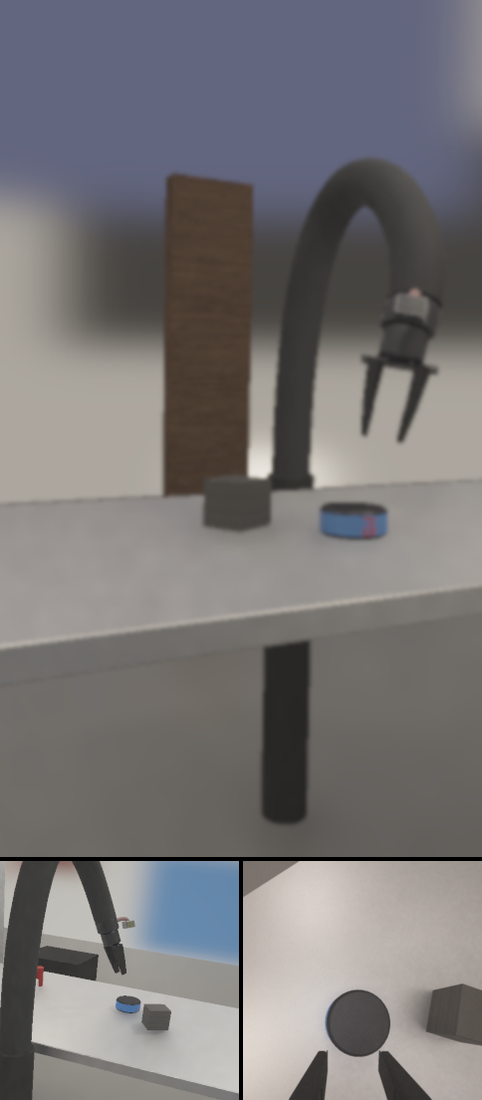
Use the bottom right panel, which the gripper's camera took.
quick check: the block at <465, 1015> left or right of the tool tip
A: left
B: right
B
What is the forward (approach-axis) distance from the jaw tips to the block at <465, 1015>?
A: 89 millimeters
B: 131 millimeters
A
